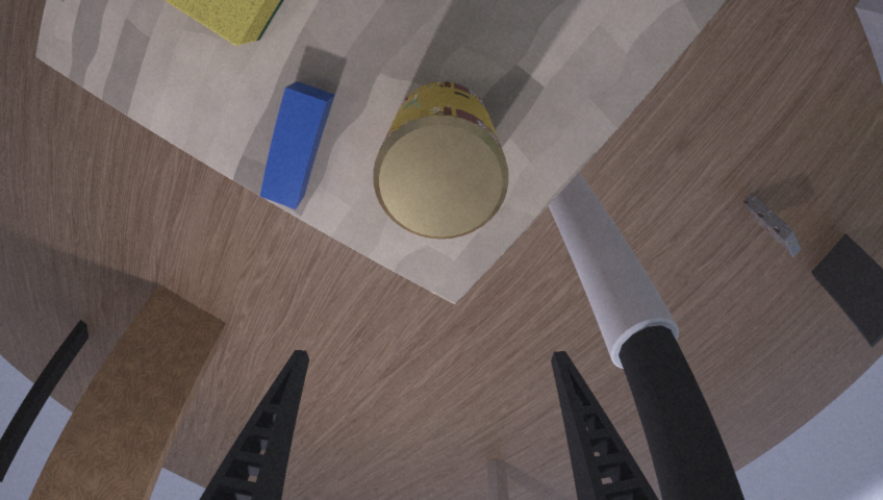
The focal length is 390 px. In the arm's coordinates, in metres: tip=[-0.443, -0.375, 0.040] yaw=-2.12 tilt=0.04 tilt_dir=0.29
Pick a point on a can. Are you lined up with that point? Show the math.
Can: at (440, 164)
Where the gripper would land: (438, 185)
Error right in the picture ≈ 0.002 m
Error up in the picture ≈ 0.013 m
Picture right, in the arm's axes = (cos(yaw), sin(yaw)) = (cos(-2.12), sin(-2.12)) = (-0.522, -0.853)
Picture up, in the arm's axes = (-sin(yaw), cos(yaw)) = (0.853, -0.522)
Move = error right · picture right + error up · picture up = 0.002 · (-0.522, -0.853) + 0.013 · (0.853, -0.522) = (0.010, -0.008) m
New position = tip + move = (-0.443, -0.375) + (0.010, -0.008) = (-0.433, -0.383) m
Length of the move = √(0.010² + (-0.008)²) = 0.013 m
Lined up (within 0.02 m)? 0.013 < 0.02, so yes
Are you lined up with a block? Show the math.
Block: at (295, 143)
Where the gripper would land: (438, 185)
Error right in the picture ≈ -0.111 m
Error up in the picture ≈ -0.004 m
Picture right, in the arm's axes = (cos(yaw), sin(yaw)) = (cos(-2.12), sin(-2.12)) = (-0.522, -0.853)
Picture up, in the arm's axes = (-sin(yaw), cos(yaw)) = (0.853, -0.522)
Move = error right · picture right + error up · picture up = -0.111 · (-0.522, -0.853) + (-0.004) · (0.853, -0.522) = (0.055, 0.097) m
New position = tip + move = (-0.443, -0.375) + (0.055, 0.097) = (-0.388, -0.278) m
Length of the move = √(0.055² + 0.097²) = 0.112 m
Lined up (within 0.02 m)? 0.112 ≥ 0.02, so no
